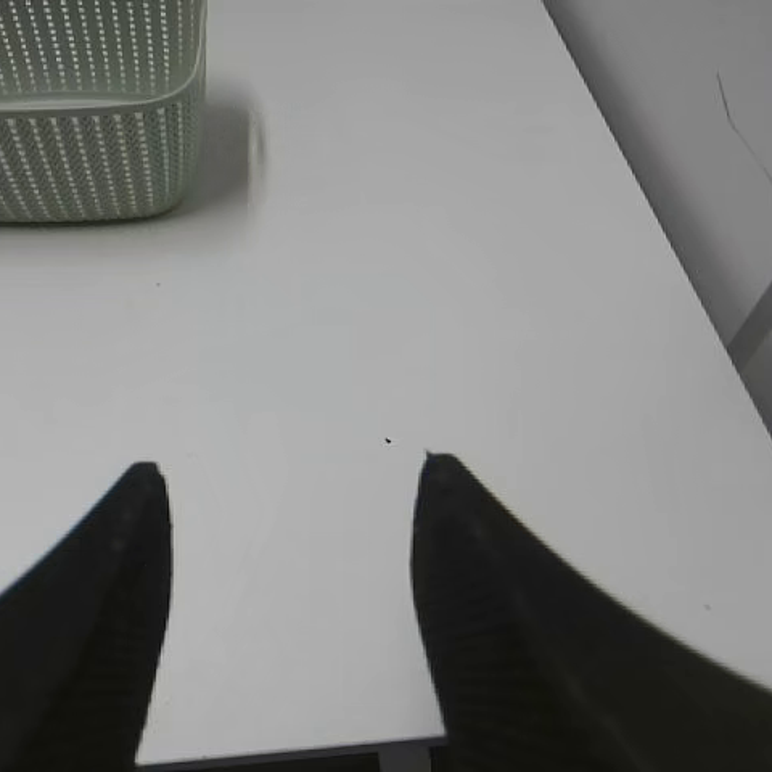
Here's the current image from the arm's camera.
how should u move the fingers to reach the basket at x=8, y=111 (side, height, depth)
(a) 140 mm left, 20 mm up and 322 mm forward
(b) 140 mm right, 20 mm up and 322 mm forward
(a)
